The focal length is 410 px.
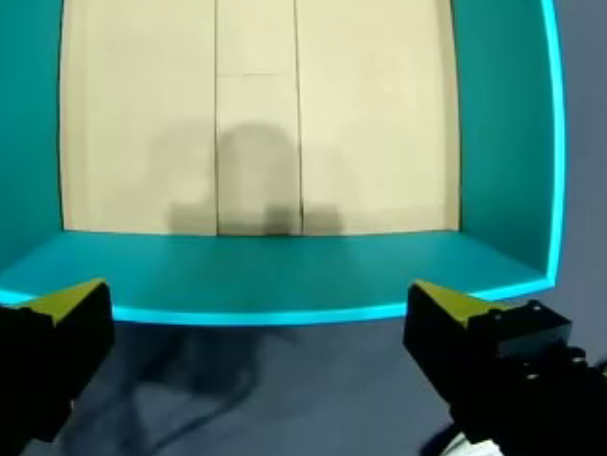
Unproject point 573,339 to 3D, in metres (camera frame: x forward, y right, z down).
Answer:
(0.421, 0.334, 0.158)

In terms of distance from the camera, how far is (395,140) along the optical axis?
13.19 inches

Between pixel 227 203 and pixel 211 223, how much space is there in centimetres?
2.1

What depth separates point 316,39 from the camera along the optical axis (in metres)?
0.31

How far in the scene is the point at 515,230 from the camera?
0.879ft

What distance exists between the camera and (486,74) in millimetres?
282

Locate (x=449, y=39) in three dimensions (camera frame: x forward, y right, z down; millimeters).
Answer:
(321, 134, -161)

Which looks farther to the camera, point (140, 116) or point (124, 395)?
point (124, 395)

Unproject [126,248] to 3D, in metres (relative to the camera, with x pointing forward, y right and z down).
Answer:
(0.292, -0.133, 0.020)

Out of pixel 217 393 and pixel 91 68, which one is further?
pixel 217 393

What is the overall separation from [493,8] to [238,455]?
1.599 feet

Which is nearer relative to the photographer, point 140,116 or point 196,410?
point 140,116

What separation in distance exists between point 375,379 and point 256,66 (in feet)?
1.04

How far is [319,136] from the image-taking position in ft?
1.08

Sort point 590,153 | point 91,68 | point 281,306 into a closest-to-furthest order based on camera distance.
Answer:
point 281,306 → point 91,68 → point 590,153

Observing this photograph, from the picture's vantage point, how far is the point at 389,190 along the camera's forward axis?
1.125ft

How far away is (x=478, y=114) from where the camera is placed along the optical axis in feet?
1.00

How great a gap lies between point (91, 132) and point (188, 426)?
0.31 m

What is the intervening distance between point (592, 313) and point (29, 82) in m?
0.64

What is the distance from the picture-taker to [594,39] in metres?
0.34

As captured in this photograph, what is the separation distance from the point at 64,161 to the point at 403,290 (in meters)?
0.29

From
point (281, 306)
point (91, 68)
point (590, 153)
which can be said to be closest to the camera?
point (281, 306)

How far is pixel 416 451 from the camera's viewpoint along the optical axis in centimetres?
42.7
